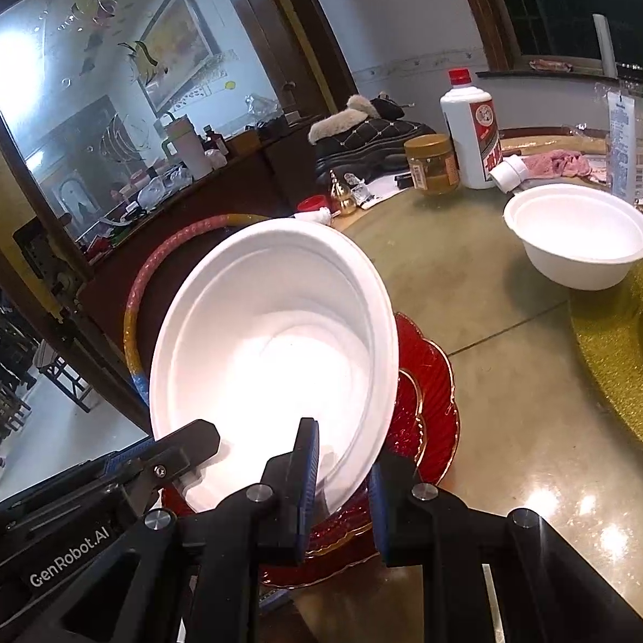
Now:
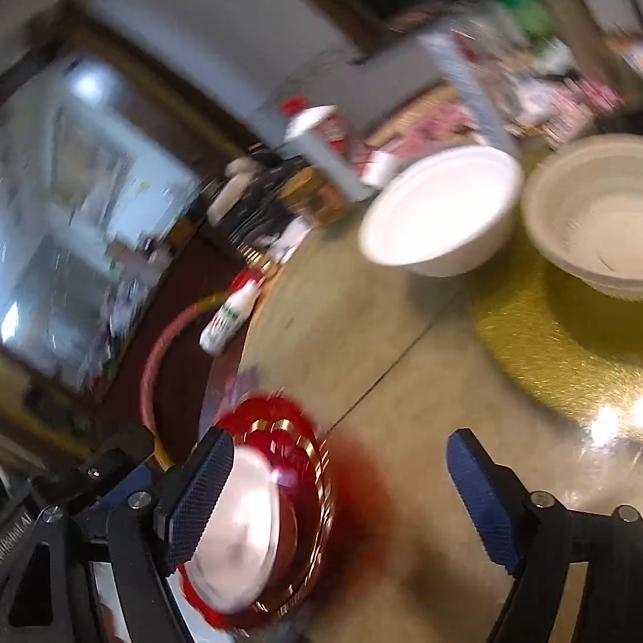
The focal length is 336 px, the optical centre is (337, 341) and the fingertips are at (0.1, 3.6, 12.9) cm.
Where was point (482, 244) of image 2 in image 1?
[606, 273]
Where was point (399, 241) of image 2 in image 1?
[532, 235]
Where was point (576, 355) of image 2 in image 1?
out of view
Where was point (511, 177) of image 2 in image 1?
out of view
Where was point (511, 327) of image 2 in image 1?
[607, 351]
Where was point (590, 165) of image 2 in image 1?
out of view
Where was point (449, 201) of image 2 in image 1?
[578, 227]
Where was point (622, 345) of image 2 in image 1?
out of view
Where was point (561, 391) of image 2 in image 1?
[638, 419]
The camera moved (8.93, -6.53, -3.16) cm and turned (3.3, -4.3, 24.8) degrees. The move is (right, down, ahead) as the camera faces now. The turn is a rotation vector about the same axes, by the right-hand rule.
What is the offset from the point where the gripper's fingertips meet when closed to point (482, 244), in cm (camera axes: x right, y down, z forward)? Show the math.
Same point in image 1: (606, 273)
Lens distortion: too large to triangulate
Depth ≈ 21.8 cm
Right of the camera ≈ 10.4 cm
Down from the camera ≈ -7.0 cm
Offset = (right, down, depth) − fingertips = (10.4, -7.0, 21.8) − (0.1, 3.6, 12.9) = (10.3, -10.6, 8.9) cm
Between the fingers? no
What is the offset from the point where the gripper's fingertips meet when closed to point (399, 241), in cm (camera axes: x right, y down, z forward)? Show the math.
Same point in image 1: (532, 235)
Lens distortion: too large to triangulate
Depth ≈ 28.9 cm
Right of the camera ≈ 5.5 cm
Down from the camera ≈ -9.0 cm
Offset = (right, down, depth) − fingertips = (5.5, -9.0, 28.9) − (0.1, 3.6, 12.9) = (5.4, -12.6, 16.0) cm
Between the fingers? no
